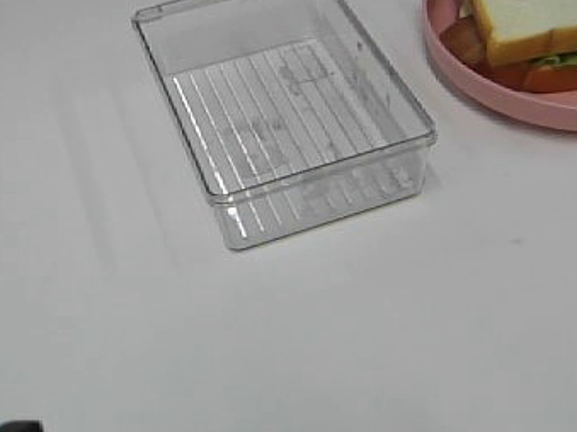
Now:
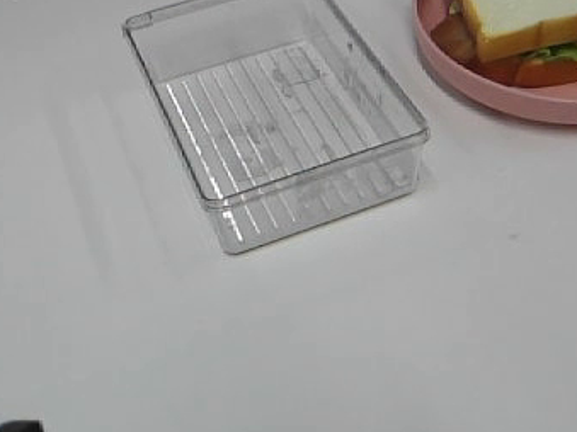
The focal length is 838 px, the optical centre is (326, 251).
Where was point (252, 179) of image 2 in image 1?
[258, 176]
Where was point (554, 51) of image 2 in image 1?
[563, 58]
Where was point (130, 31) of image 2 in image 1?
[139, 24]
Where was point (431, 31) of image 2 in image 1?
[440, 33]
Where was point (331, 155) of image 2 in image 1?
[337, 154]
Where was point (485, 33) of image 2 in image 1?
[496, 37]
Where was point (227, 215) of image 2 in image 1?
[231, 211]
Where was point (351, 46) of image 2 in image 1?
[360, 46]
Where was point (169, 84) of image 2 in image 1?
[176, 78]
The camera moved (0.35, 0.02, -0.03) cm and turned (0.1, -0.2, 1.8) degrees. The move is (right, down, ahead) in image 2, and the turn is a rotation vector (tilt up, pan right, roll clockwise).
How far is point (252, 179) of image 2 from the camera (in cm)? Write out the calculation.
In image 1: (258, 176)
Lens distortion: small
With the camera's turn undone = (258, 176) rotated by (-0.1, 0.2, -1.8) degrees = (259, 180)
Shift in x = 259 - 252 = 7 px, too small to triangulate
Depth by eye ≈ 51.5 cm
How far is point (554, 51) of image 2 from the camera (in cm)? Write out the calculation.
In image 1: (563, 58)
Lens distortion: small
With the camera's turn undone = (563, 58) rotated by (-0.1, 0.2, -1.8) degrees = (560, 52)
Shift in x = 560 - 554 = 6 px, too small to triangulate
Depth by eye ≈ 53.7 cm
